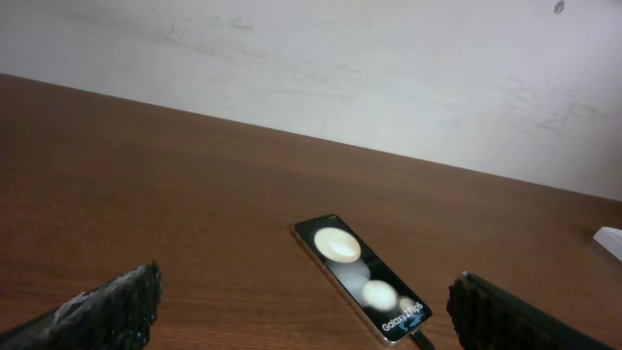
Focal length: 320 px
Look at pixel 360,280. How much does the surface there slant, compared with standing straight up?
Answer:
89 deg
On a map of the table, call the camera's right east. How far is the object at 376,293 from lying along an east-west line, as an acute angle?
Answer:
53 deg
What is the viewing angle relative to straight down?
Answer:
61 deg
